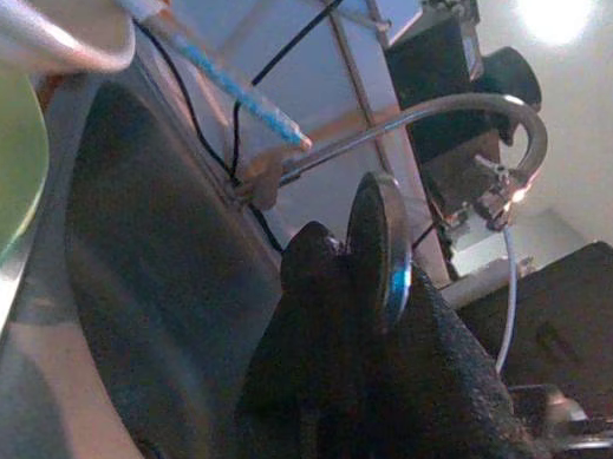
i need the depth for pixel 302,280
I need it in cm.
7.8 cm
Looking at this photo, what's the depth of the metal spoon seen at 382,248 (cm)?
7.1 cm
Nearer to camera: pixel 563,277, or pixel 239,82?
Pixel 239,82
